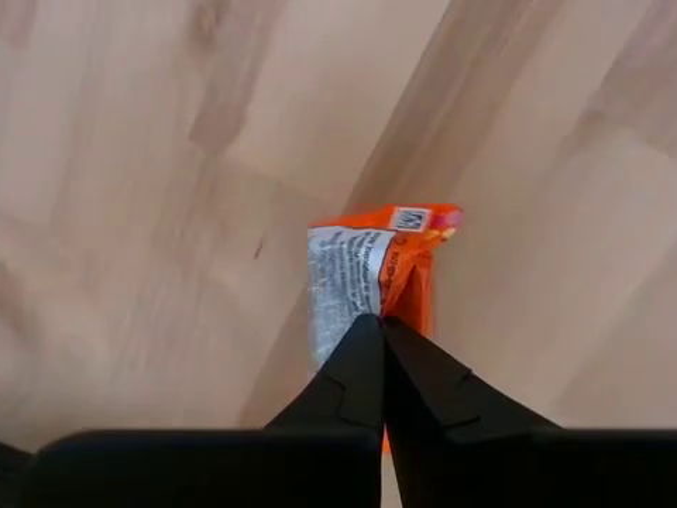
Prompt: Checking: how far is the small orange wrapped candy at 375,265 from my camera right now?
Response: About 0.108 m.

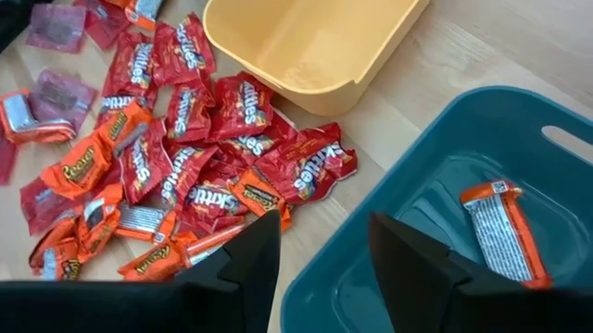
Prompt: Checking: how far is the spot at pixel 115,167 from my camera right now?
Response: About 0.329 m.

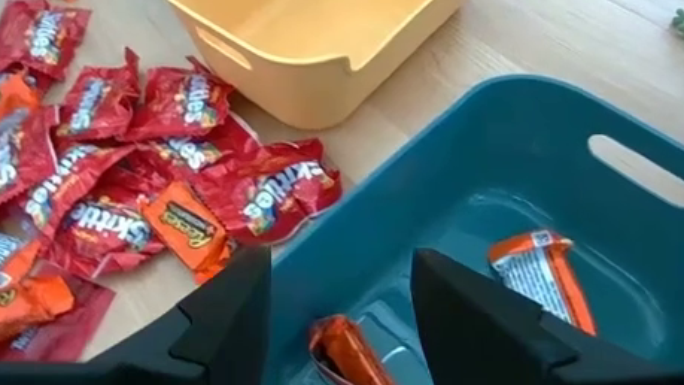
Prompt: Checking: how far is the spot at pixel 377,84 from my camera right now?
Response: About 0.311 m.

